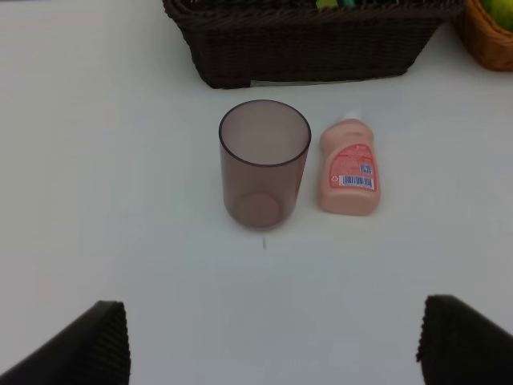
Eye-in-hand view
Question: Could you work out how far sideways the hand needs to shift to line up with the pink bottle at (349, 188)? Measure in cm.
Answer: Right by 7.5 cm.

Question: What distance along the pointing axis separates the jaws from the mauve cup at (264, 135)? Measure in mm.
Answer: Approximately 262 mm.

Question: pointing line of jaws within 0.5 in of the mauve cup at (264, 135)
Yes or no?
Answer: No.

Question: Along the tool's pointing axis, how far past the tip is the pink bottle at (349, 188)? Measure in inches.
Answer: Approximately 11.1 in.

